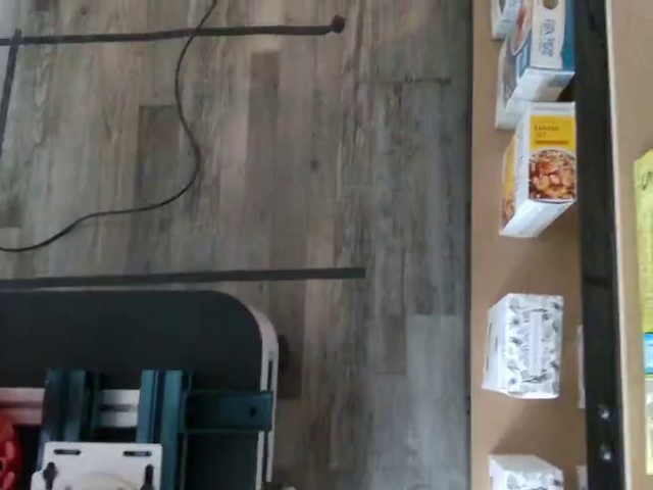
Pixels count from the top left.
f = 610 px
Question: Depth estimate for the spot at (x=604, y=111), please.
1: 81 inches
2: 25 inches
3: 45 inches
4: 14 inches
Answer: 4

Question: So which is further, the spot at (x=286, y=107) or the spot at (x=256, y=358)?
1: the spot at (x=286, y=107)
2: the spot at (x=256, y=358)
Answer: 1

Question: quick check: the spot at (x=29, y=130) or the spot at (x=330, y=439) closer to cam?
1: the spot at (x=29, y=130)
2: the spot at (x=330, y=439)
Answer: 2

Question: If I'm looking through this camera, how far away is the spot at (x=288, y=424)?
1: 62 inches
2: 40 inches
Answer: 2

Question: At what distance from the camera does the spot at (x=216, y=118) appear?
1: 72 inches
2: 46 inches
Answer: 2

